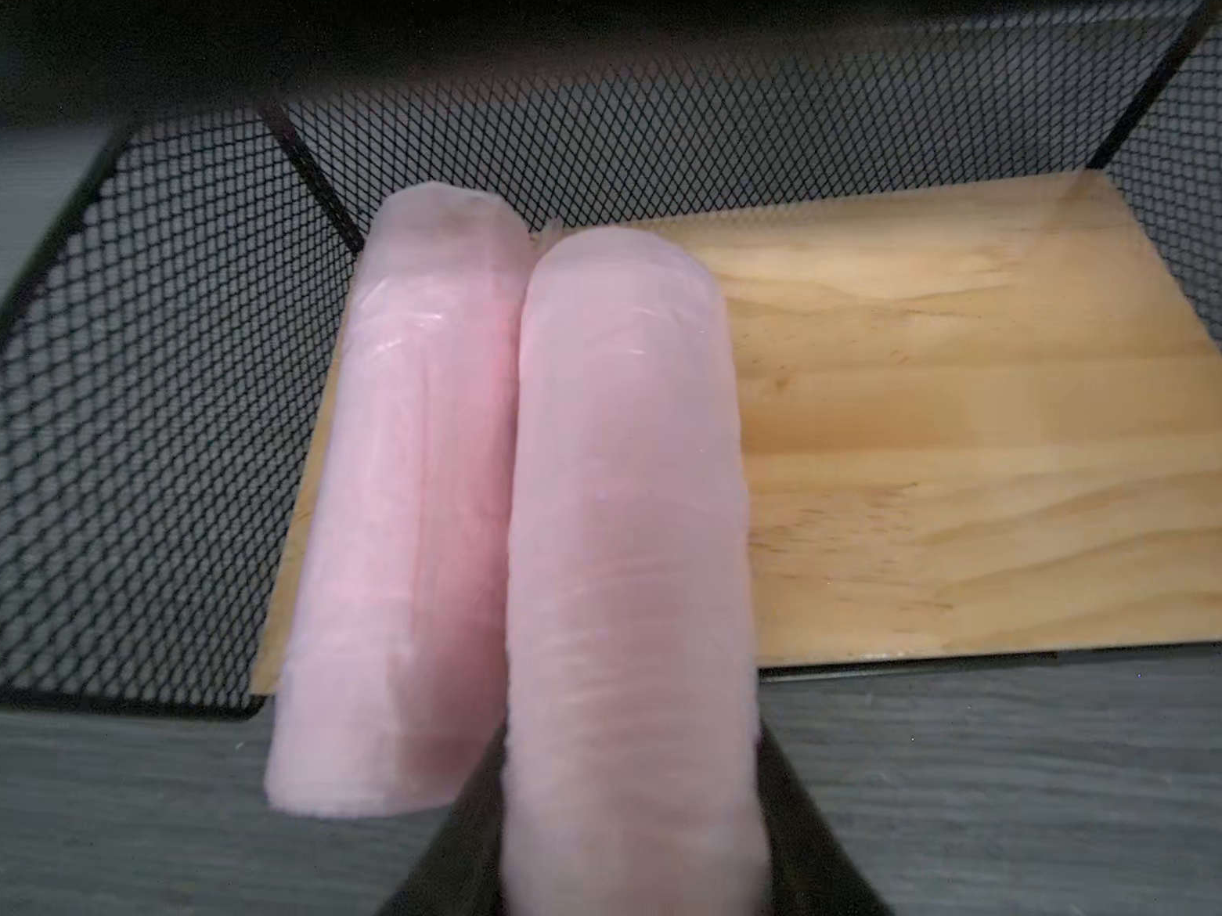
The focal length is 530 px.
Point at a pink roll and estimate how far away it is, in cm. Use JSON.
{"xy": [391, 683], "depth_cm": 9.1}
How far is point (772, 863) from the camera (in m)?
0.068
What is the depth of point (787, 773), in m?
0.076
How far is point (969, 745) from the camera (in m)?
0.131
